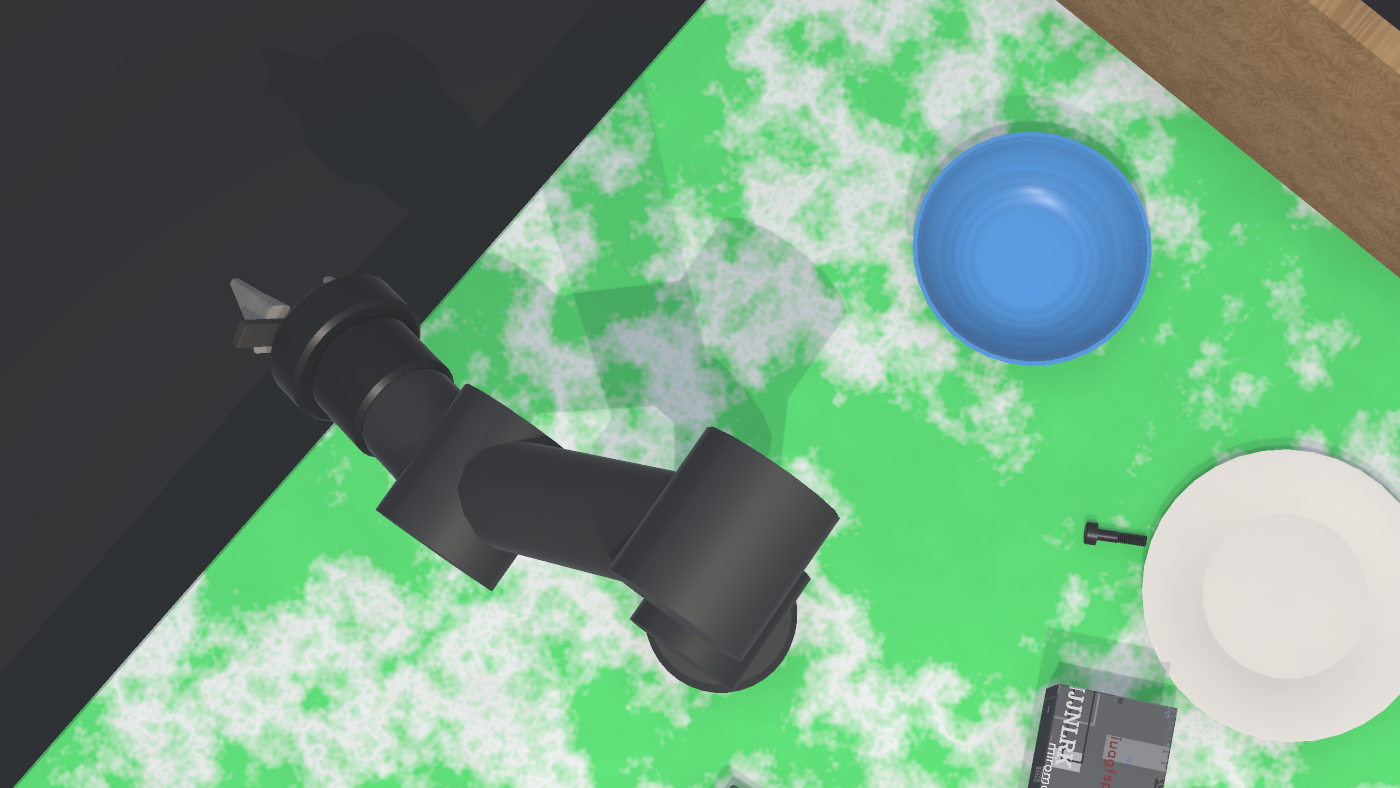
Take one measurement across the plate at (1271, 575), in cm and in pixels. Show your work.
Real size ≈ 19.2 cm
Edge pixels: (1271, 450), (1271, 739)
Apparent size = 739 - 450 = 289 px
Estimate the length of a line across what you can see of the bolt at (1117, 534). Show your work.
Real size ≈ 4.2 cm
Edge pixels: (1084, 533), (1145, 535)
Apparent size = √((1145 - 1084)² + (535 - 533)²) = 61 px
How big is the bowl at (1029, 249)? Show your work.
Real size ≈ 15.9 cm
Edge pixels: (913, 249), (1151, 249)
Apparent size = 1151 - 913 = 238 px
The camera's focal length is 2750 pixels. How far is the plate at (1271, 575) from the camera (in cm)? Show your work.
Distance = focal length · real size / apparent size = 2750 · 19.2 / 289 = 182.7 cm
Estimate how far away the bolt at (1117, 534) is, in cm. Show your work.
Distance = focal length · real size / apparent size = 2750 · 4.2 / 61 = 189.3 cm
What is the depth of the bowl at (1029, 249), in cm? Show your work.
Distance = focal length · real size / apparent size = 2750 · 15.9 / 238 = 183.7 cm
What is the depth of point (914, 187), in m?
1.879
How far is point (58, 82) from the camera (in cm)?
266.8
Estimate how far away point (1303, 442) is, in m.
1.850
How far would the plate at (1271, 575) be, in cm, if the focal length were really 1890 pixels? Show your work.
Distance = focal length · real size / apparent size = 1890 · 19.2 / 289 = 125.6 cm
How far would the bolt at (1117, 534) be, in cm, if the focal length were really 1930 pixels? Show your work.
Distance = focal length · real size / apparent size = 1930 · 4.2 / 61 = 132.9 cm
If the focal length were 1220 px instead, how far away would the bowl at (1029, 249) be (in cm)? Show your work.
Distance = focal length · real size / apparent size = 1220 · 15.9 / 238 = 81.5 cm
